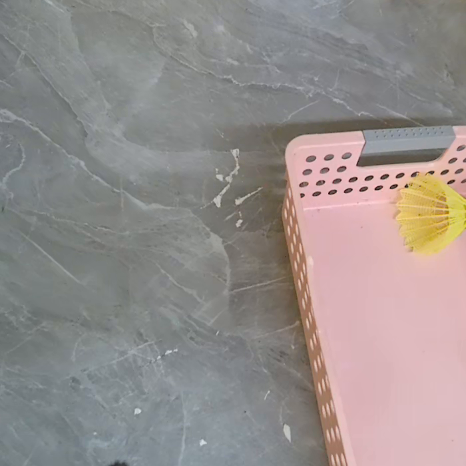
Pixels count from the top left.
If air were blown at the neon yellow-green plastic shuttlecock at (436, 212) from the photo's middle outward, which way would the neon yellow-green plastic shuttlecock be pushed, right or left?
right
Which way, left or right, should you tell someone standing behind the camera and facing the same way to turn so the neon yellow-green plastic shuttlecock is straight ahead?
right
